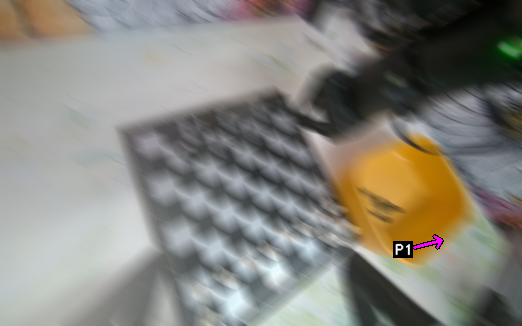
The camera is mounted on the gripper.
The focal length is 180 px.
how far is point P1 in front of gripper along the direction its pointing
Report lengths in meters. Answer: About 0.143 m.
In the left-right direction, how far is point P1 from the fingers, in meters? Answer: Right: 0.303 m.
